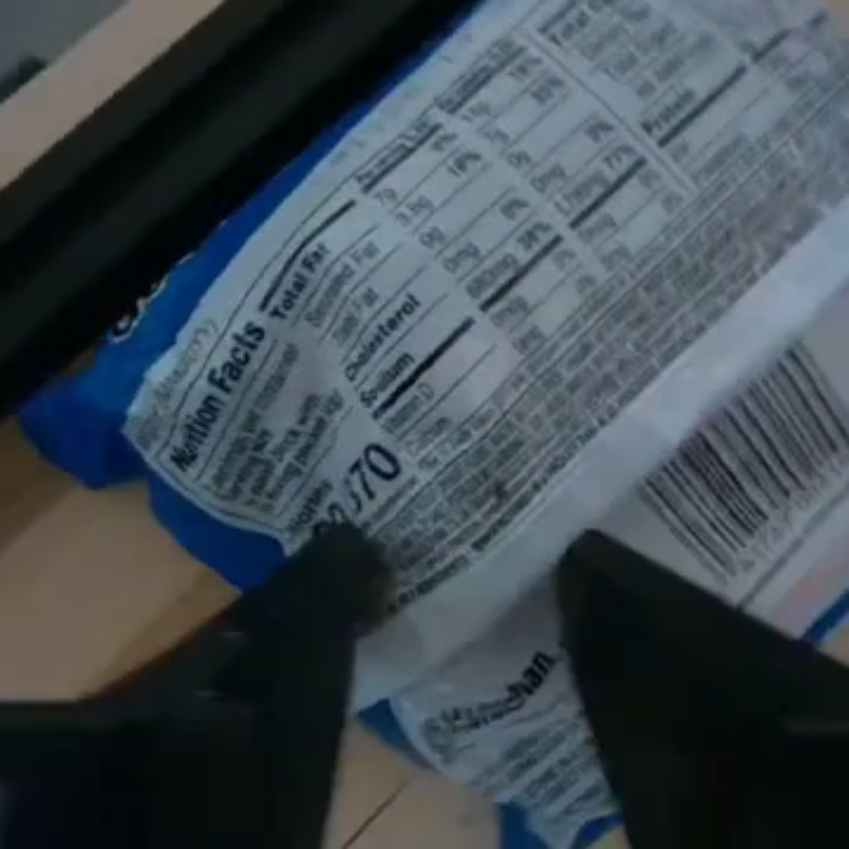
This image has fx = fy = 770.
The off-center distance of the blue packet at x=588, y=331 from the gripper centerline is 1.1 centimeters right.
